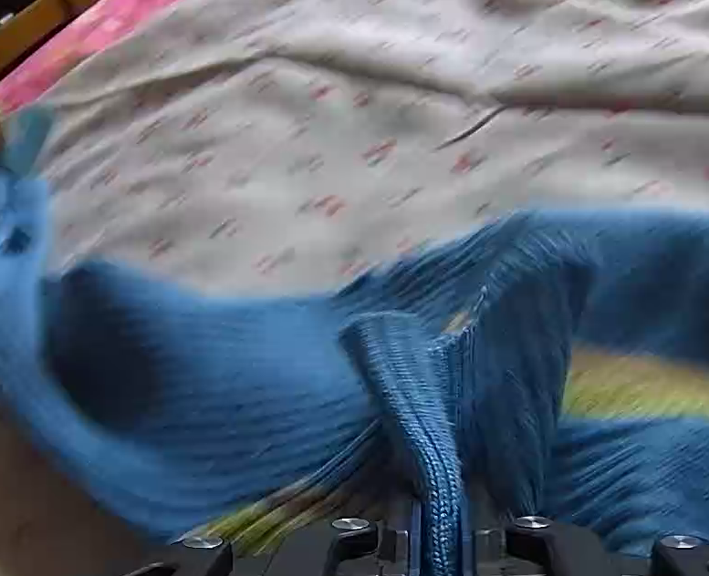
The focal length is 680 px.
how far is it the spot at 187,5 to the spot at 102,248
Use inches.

11.9

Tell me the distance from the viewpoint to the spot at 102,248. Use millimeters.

312

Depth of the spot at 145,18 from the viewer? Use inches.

29.6

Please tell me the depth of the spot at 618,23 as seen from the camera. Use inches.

12.5

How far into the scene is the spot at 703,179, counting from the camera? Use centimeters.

22.8

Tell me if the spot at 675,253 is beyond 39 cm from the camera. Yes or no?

No

